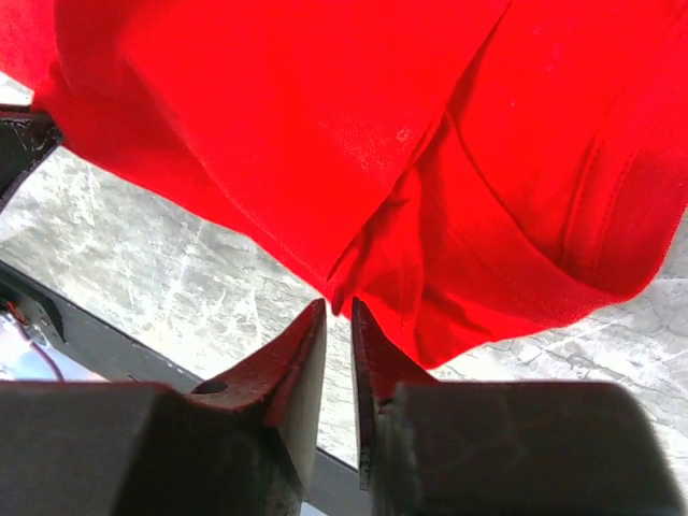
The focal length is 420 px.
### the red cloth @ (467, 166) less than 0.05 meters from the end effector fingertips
no

